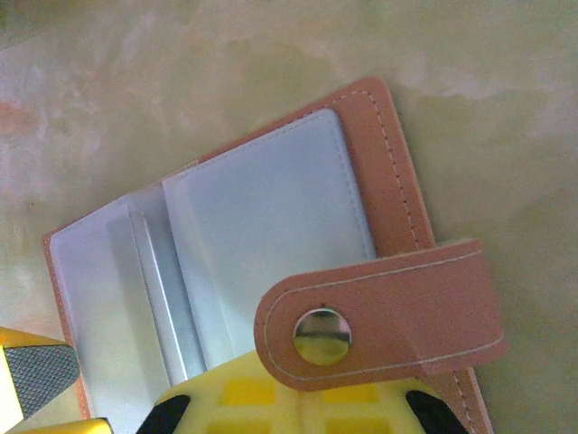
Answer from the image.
In this photo, of the strap seen at 388,308 and point 315,145, the one closer to the camera is the strap seen at 388,308.
Of the pair point 386,396 and the card holder seen at 272,208, the one farther out is the card holder seen at 272,208.
Of point 138,204 and point 106,158, the lower depth value goes to point 138,204.
The distance between the lens and point 350,163 is 8 centimeters.
The straight-line distance between the card holder seen at 272,208 and the strap seen at 388,308 is 4 centimeters.
As the crow flies, point 138,204 to point 97,312 is 5 centimeters.
Point 97,312 is at a depth of 13 centimeters.
The camera sees point 525,92 at a depth of 7 centimeters.
